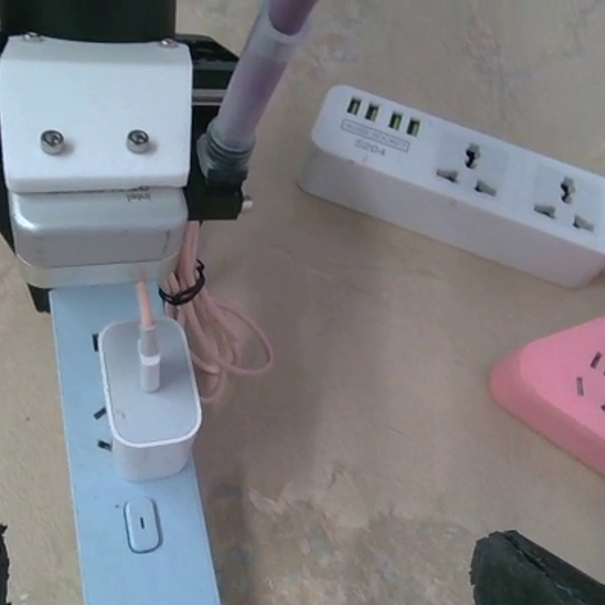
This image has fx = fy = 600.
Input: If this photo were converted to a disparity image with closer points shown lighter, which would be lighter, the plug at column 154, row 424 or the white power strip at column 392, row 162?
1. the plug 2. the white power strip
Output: 1. the plug
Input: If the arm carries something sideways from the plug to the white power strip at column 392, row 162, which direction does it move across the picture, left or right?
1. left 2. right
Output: 2. right
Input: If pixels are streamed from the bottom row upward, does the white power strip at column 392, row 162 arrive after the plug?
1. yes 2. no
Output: 1. yes
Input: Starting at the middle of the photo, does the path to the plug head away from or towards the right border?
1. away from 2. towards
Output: 1. away from
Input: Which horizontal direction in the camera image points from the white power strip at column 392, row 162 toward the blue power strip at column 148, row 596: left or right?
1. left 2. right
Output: 1. left
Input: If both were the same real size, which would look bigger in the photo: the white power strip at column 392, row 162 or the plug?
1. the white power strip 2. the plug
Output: 2. the plug
